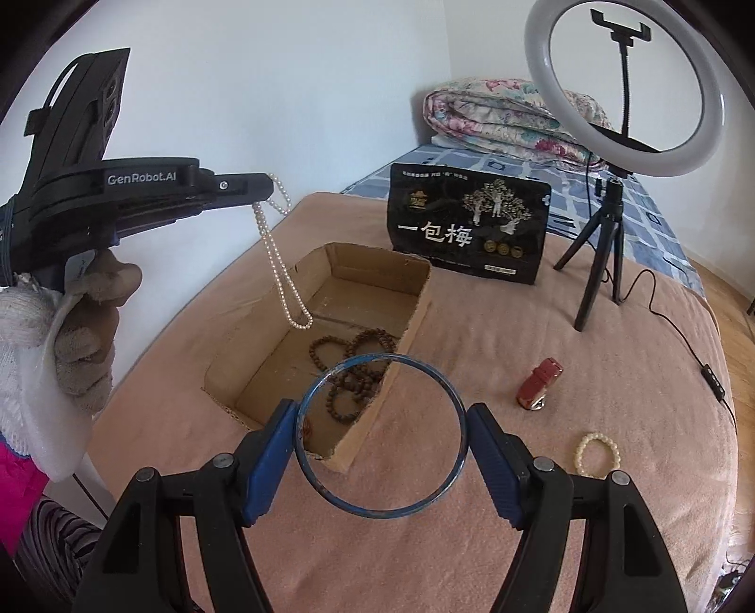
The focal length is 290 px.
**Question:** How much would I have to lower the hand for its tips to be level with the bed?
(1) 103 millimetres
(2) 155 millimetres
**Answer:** (2)

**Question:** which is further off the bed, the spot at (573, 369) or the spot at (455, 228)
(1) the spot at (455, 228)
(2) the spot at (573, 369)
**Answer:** (1)

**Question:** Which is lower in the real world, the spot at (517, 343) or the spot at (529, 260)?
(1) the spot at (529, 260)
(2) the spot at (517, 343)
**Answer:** (2)

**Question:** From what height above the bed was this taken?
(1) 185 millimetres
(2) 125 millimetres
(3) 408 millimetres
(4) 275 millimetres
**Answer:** (4)

